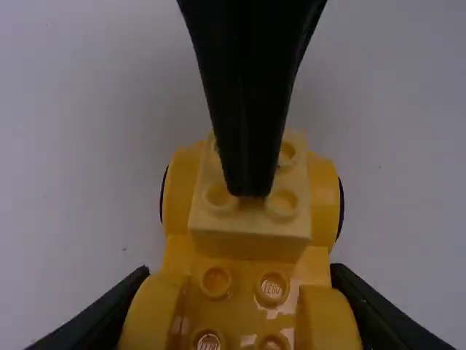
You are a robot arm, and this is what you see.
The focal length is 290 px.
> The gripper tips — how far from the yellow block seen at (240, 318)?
2.0 centimeters away.
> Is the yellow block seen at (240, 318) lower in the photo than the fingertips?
Yes.
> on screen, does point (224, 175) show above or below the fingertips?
In the photo, point (224, 175) is above the fingertips.
